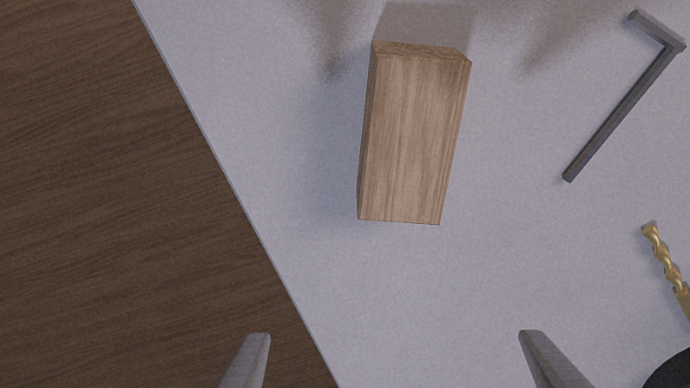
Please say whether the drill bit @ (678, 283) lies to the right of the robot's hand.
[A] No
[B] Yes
B
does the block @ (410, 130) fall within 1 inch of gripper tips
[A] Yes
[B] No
B
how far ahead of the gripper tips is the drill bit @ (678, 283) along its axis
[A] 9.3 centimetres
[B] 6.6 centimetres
A
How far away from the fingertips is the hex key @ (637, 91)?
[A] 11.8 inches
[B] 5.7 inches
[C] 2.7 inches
B
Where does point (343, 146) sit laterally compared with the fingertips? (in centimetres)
1.5 centimetres to the left
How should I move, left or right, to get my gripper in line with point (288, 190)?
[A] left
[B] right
A
